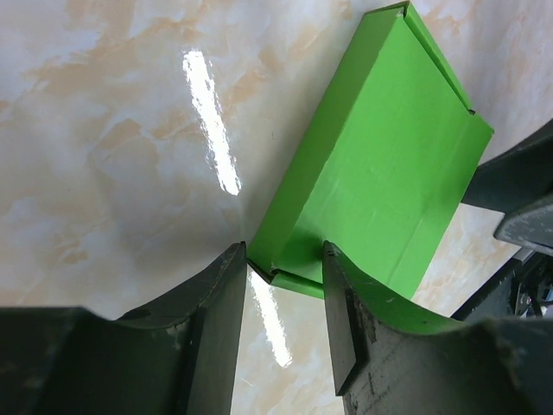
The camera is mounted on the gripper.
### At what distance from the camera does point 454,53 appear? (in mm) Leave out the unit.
207

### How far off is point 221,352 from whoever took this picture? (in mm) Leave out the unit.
91

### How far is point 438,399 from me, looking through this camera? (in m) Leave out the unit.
0.043

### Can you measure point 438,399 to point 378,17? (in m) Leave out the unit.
0.153

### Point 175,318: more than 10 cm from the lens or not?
no

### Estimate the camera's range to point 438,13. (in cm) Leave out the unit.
18.8

